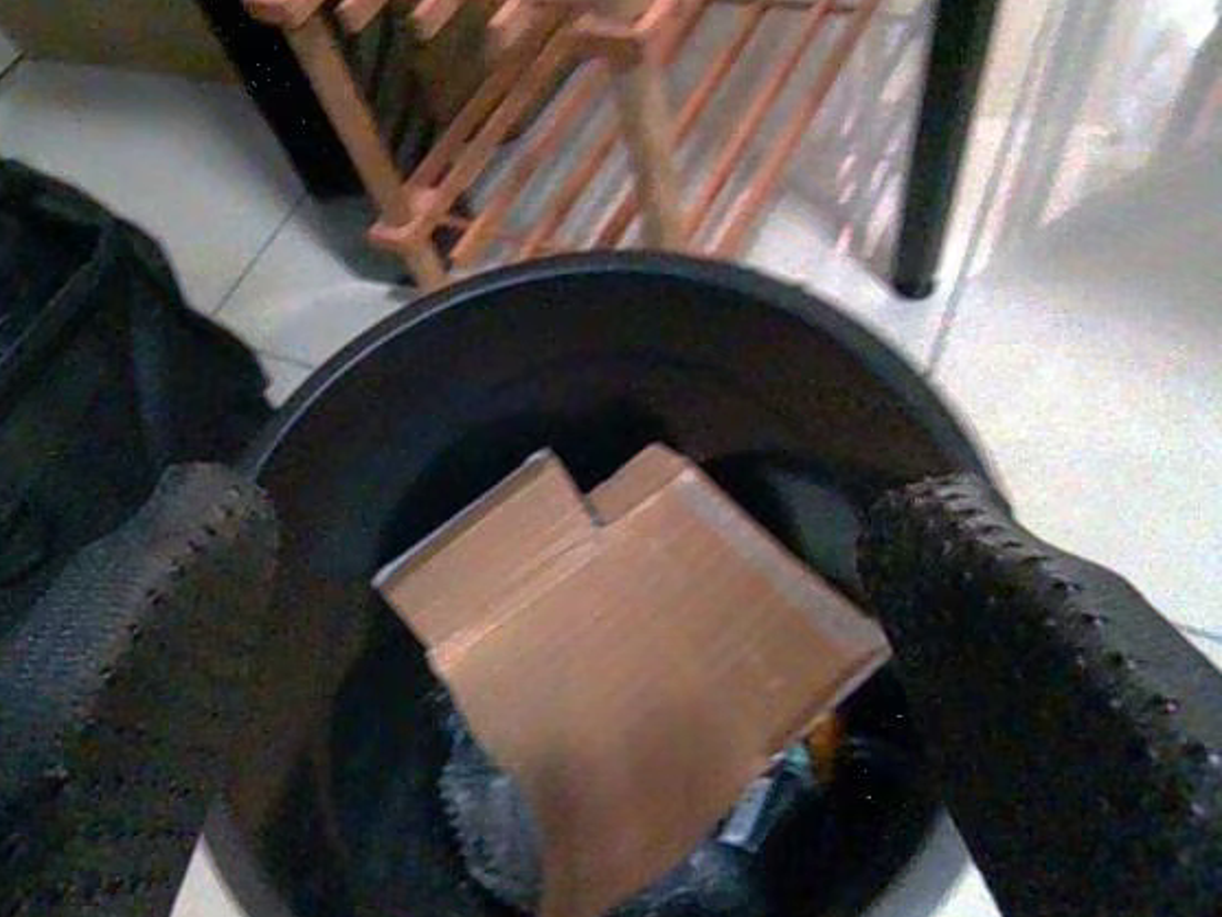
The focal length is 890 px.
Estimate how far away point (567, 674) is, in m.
0.377
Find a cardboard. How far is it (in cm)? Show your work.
Location: (665, 661)
Edge pixels: (487, 493), (728, 808)
Apparent size = sqrt((728 - 487)^2 + (808 - 493)^2) = 397 px
Physical size ≈ 15.7 cm
Distance = focal length * physical size / apparent size = 890 * 15.7 / 397 = 35.2 cm
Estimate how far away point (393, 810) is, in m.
0.361
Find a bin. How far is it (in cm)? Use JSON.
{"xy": [586, 286], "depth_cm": 31.7}
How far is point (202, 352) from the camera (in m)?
0.520
